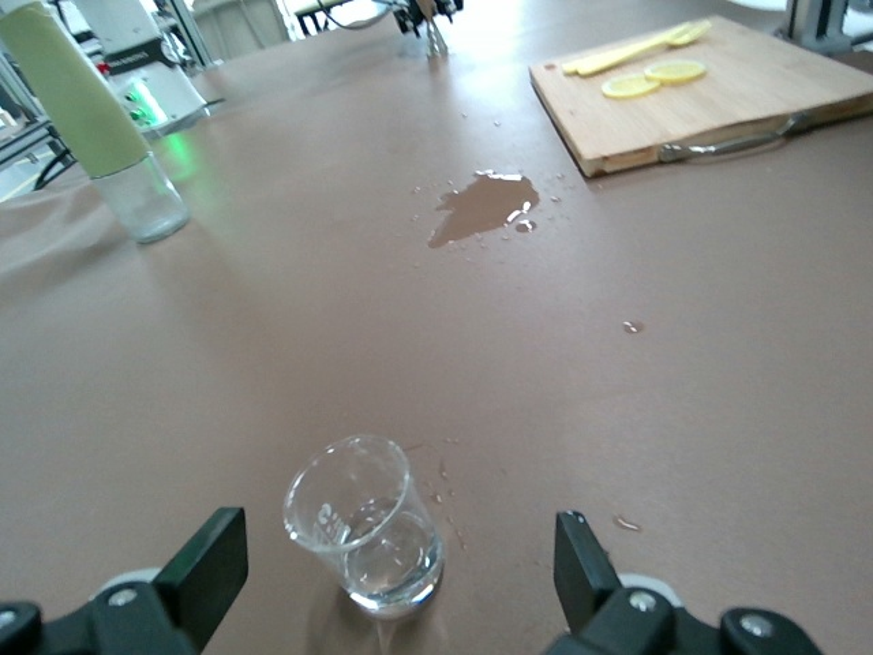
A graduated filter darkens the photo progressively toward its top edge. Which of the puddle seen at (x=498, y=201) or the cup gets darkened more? the puddle
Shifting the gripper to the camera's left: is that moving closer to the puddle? no
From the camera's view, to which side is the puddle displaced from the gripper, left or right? right
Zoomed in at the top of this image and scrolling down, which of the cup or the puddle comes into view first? the puddle
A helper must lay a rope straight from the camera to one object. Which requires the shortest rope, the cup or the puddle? the cup
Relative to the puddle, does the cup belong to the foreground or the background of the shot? the foreground
